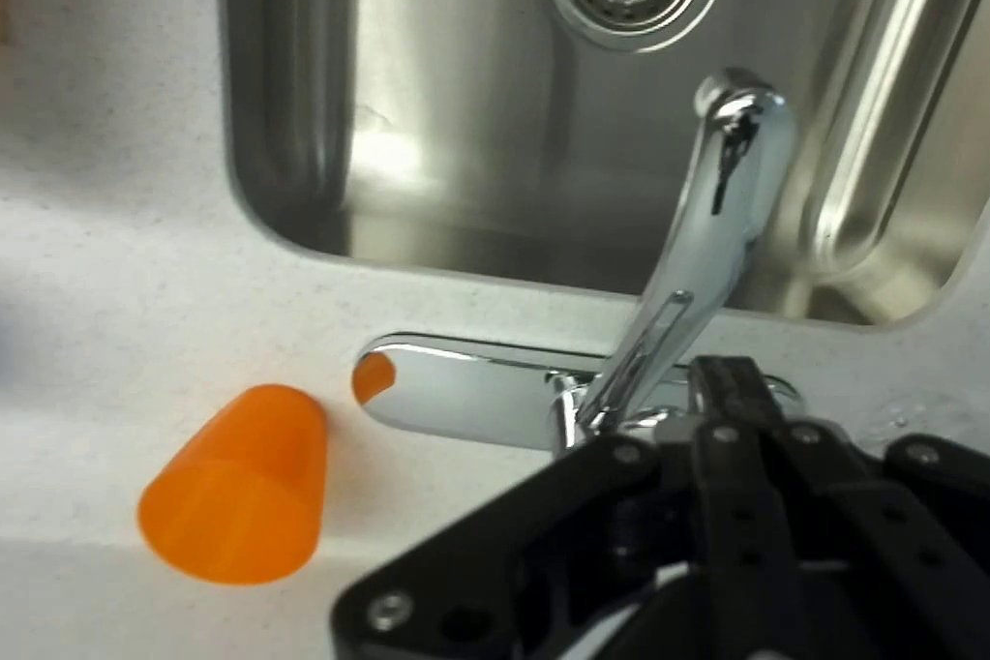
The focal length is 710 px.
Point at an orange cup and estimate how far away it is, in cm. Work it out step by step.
Location: (231, 503)
Opposite edges: (194, 436), (311, 553)
Size in pixels = √((311 - 194)² + (553 - 436)²) = 165 px
True size ≈ 7.7 cm
Depth = focal length · true size / size in pixels = 710 · 7.7 / 165 = 33.1 cm
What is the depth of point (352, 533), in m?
0.439
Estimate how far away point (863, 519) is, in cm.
9.7
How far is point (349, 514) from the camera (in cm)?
43.1
